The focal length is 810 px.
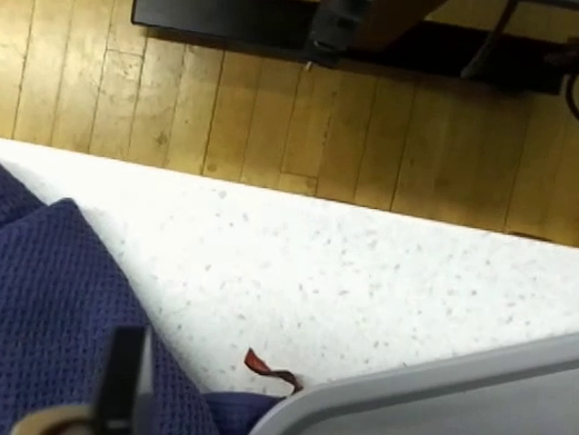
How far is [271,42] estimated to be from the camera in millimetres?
1161

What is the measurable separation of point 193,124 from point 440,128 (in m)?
0.376

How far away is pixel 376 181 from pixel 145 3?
43.4 centimetres

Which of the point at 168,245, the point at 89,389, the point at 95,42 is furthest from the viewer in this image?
the point at 95,42

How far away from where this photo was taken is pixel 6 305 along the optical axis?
0.990 ft

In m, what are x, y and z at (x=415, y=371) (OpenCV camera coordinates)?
(0.055, 0.069, 0.366)

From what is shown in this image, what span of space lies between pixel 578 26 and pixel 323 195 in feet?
1.451

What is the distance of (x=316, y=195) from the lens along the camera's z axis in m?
1.262

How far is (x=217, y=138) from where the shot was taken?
1248 millimetres

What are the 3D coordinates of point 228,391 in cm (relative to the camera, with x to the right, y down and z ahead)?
(-2.9, 8.1, 37.4)

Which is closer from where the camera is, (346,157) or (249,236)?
(249,236)

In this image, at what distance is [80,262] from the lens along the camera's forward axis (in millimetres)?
330

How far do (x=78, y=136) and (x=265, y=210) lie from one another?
3.035 feet

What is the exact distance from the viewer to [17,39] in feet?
4.008

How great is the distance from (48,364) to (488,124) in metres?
1.058

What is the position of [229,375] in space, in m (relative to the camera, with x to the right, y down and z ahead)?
(-0.029, 0.074, 0.377)

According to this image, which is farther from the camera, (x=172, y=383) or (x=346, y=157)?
(x=346, y=157)

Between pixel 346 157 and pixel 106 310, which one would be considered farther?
pixel 346 157

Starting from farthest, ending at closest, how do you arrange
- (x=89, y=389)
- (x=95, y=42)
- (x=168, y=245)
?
(x=95, y=42) → (x=168, y=245) → (x=89, y=389)

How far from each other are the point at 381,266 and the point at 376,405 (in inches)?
2.53

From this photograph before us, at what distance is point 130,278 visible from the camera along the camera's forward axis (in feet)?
1.218

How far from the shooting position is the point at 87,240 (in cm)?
33.8

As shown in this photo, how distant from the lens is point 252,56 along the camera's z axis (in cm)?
124.2
